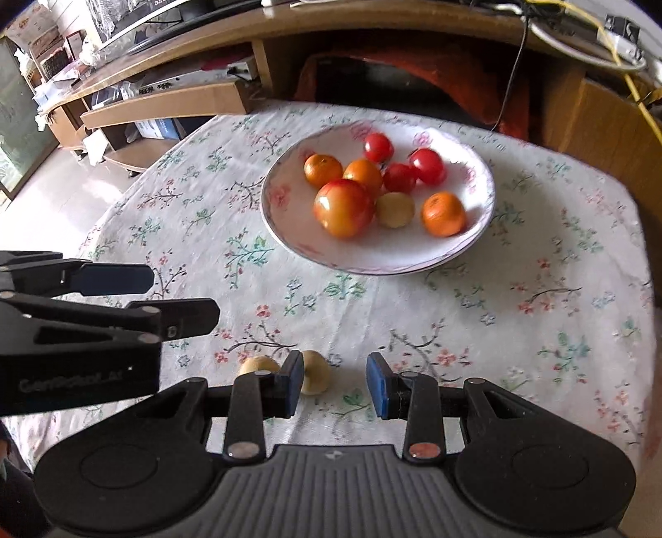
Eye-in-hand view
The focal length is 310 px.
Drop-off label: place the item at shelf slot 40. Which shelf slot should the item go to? The item should go to shelf slot 40.
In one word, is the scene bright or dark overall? Bright
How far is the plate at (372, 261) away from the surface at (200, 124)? 68.4 cm
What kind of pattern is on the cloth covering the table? small flowers and leafy sprigs
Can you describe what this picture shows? A black robot gripper is reaching over a cloth-covered round table that holds a plate of fruit and tomatoes, with a couple of pale round items near its fingers.
